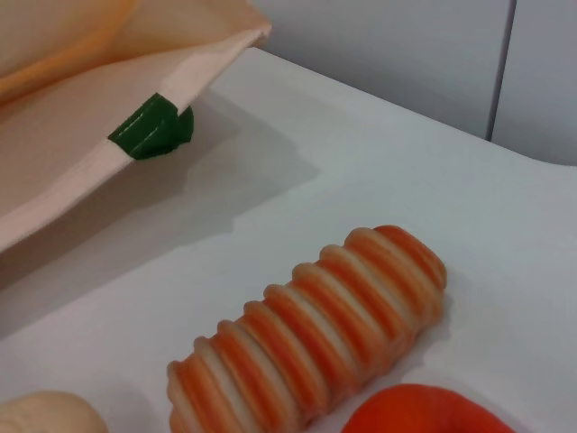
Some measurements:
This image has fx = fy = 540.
| the point at <388, 114> depth (from camera) | 39.8 centimetres |
| extra depth of the point at <318, 27> over the point at <80, 336> | 17.9 centimetres |
| point-to-point distance the point at <40, 187>–the point at <174, 282> | 8.9 centimetres |
| distance camera to the point at <174, 282> | 29.9 centimetres |
| the point at <280, 251> range from camera | 30.9 centimetres |
| distance camera to the point at <60, 179> | 29.4 centimetres |
| the point at <40, 187> camera distance | 29.8 centimetres |
